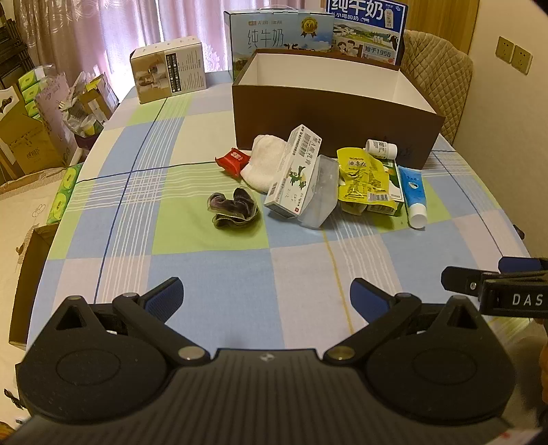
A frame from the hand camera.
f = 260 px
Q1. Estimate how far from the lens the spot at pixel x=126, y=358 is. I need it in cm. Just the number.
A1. 5.1

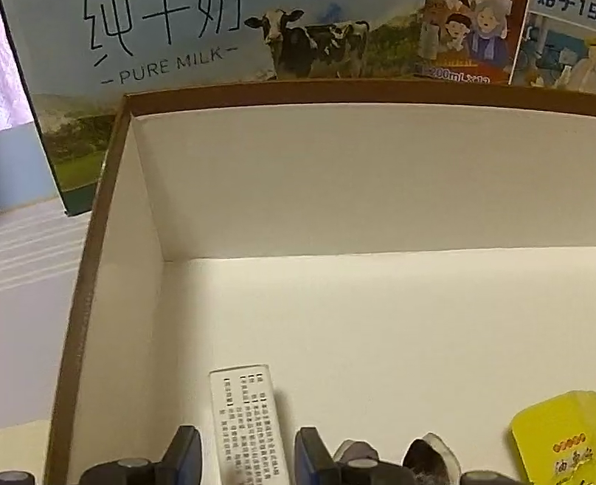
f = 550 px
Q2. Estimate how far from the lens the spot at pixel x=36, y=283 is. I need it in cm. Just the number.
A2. 30.5

